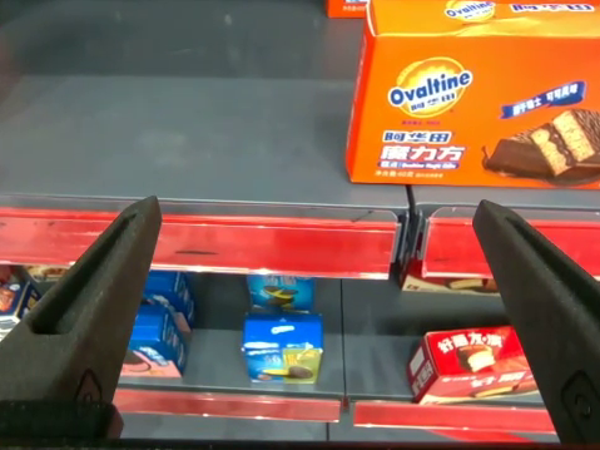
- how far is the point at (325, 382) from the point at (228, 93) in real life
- About 47 cm.
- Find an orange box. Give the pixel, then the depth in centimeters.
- (500, 93), 22 cm
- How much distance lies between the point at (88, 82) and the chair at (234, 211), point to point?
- Not in this picture.
